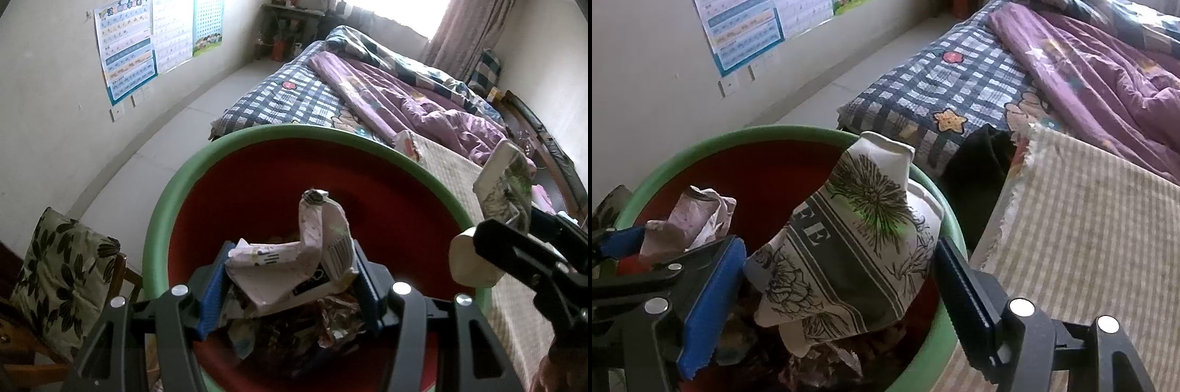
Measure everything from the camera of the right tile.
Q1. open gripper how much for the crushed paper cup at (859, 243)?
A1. 0.052 m

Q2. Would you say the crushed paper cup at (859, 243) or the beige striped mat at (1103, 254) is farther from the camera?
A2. The beige striped mat

